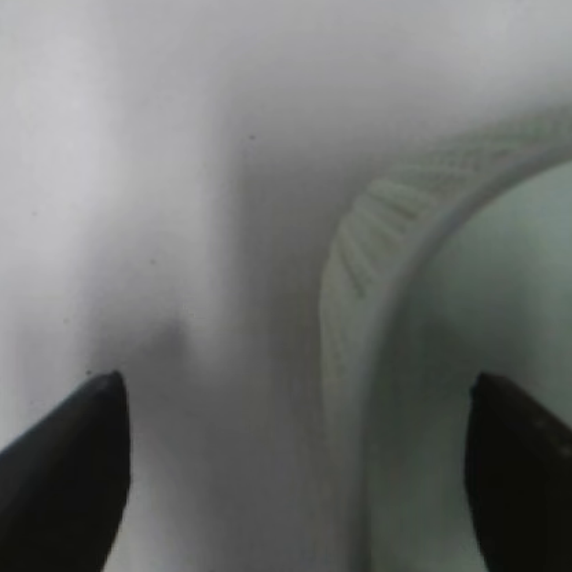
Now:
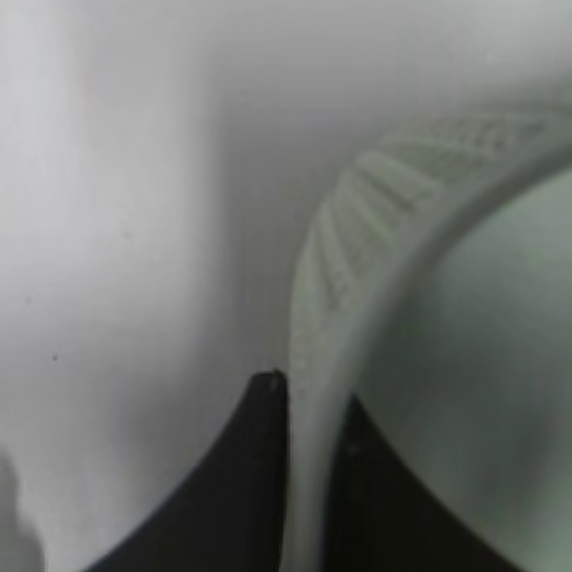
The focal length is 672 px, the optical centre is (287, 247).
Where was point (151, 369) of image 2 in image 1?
[172, 378]
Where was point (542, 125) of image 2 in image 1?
[509, 159]
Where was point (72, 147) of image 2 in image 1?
[104, 185]
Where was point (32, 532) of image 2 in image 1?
hidden
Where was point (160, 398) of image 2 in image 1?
[179, 404]
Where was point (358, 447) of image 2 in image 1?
on the gripper
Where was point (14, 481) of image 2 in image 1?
hidden
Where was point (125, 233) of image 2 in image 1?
[149, 258]
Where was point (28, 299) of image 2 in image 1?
[65, 317]
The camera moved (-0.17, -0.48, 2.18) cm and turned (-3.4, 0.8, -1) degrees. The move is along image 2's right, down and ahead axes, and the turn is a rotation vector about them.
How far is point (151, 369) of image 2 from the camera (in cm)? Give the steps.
In image 1: (172, 378)
Lens distortion: small
With the camera's turn undone = (172, 378) rotated by (3.4, -0.8, 1) degrees = (162, 335)
Parallax in y = 335 − 369 = -34 px
Pixels from centre = 335 − 247 = 88 px
Depth = (focal length × move down − pixels from centre × move ahead) / parallax = (672 × (-0.48) − 88 × 2.18) / (-34) = (-322.56 − 191.84) / (-34) = -514.4 / (-34) = 15.1 cm
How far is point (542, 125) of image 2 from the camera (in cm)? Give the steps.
In image 1: (509, 159)
Lens distortion: small
With the camera's turn undone = (509, 159) rotated by (3.4, -0.8, 1) degrees = (503, 122)
Parallax in x = 503 − 542 = -39 px
Pixels from centre = 503 − 287 = 216 px
Depth = (focal length × move right − pixels from centre × move ahead) / parallax = (672 × (-0.17) − 216 × 2.18) / (-39) = (-114.24 − 470.88) / (-39) = -585.12 / (-39) = 15.0 cm
